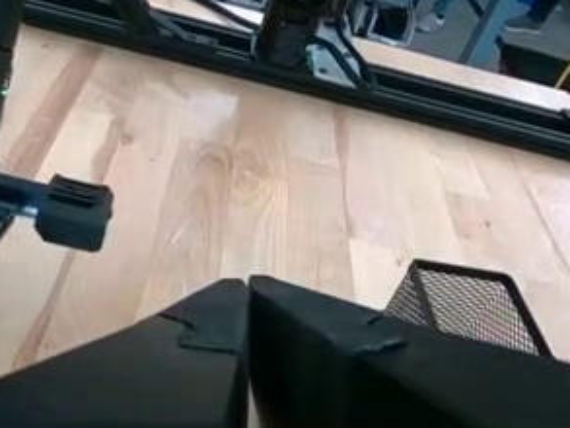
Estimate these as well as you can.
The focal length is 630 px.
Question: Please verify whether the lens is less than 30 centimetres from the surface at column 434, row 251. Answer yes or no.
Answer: no

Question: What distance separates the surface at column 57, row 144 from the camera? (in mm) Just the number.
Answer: 460

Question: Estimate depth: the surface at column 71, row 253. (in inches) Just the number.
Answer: 15.1

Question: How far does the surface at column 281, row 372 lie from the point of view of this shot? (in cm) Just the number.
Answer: 8.2

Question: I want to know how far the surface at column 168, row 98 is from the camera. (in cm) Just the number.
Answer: 55.7

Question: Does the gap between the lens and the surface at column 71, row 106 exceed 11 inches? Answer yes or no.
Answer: yes

